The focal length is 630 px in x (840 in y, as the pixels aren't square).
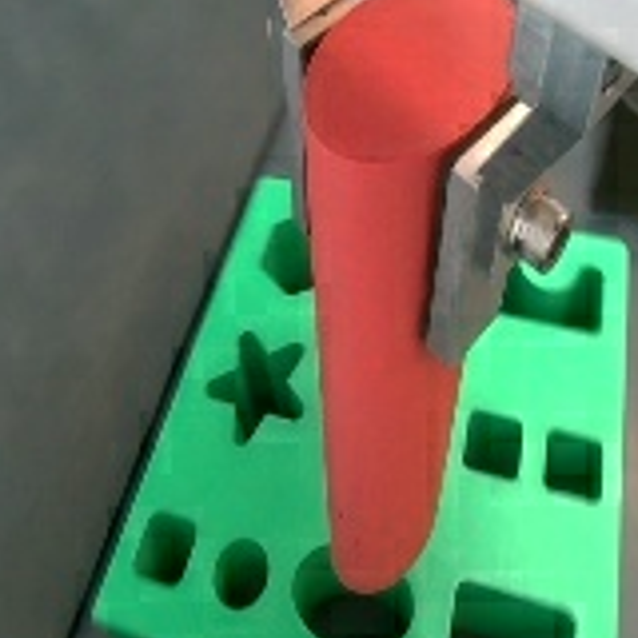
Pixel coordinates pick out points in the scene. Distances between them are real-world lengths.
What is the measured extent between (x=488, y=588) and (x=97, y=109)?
12.84 inches

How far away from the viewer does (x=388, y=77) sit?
0.124 meters

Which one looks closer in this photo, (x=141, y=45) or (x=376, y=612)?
(x=376, y=612)

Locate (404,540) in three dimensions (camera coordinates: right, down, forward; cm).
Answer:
(2.9, 5.6, 20.6)

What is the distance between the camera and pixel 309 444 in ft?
1.055

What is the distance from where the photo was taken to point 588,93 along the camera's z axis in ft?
0.308

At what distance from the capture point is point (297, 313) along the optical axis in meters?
0.365

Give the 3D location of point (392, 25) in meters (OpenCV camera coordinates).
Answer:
(0.015, -0.045, 0.132)

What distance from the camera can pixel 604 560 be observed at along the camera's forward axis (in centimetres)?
27.2

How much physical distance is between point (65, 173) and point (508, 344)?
275mm

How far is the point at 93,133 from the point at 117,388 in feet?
0.413

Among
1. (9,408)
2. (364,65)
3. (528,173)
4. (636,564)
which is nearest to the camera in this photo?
(528,173)

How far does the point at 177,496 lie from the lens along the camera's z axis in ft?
1.036

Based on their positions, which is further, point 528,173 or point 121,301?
point 121,301

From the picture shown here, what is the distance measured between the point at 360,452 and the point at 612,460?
182 millimetres

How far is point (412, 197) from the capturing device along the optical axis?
116 millimetres

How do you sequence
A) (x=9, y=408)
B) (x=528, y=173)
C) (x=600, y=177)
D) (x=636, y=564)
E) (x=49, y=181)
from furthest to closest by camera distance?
(x=600, y=177) > (x=49, y=181) > (x=9, y=408) > (x=636, y=564) > (x=528, y=173)

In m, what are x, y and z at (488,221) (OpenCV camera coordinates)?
(0.030, -0.013, 0.109)

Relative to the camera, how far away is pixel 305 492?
30.9cm

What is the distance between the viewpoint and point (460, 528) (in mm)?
289

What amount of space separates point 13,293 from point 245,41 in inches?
10.00

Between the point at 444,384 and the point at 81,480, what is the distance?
262mm

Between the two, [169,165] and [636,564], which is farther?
[169,165]
